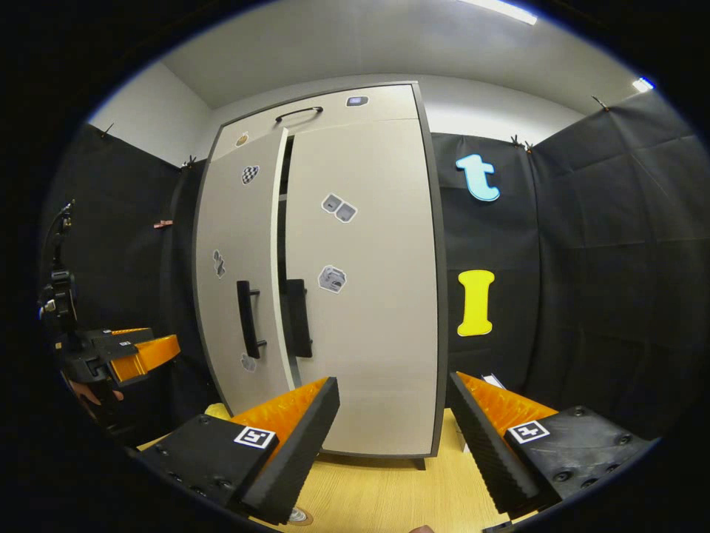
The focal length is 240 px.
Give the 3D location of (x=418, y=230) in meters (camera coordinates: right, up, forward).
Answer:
(0.096, 0.063, 0.348)

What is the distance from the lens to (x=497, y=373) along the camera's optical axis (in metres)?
0.86

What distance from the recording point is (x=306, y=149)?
0.38 meters

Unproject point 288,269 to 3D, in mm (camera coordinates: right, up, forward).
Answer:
(-109, -6, 375)

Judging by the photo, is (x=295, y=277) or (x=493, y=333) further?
(x=493, y=333)

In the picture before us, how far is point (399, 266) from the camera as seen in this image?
1.155ft

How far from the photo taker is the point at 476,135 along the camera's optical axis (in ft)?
3.00

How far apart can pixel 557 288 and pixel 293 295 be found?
39.78 inches

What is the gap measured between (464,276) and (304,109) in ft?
2.81

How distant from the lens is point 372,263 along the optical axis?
358mm

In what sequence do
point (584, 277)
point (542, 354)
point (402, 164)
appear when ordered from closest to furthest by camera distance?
point (402, 164), point (584, 277), point (542, 354)

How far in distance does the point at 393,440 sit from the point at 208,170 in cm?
75.7

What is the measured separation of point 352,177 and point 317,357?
343 millimetres

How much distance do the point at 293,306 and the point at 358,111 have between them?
43.9 cm

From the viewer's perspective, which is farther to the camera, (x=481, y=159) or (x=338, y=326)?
(x=481, y=159)

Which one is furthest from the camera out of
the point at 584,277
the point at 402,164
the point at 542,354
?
the point at 542,354

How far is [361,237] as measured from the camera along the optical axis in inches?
14.19

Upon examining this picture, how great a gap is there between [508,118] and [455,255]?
1.03 meters

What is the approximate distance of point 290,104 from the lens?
42.1cm

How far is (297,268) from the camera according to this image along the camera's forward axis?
37.3cm

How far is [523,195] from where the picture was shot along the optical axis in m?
0.83

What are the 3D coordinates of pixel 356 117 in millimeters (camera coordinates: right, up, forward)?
(-8, 339, 389)

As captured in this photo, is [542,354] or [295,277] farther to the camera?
[542,354]
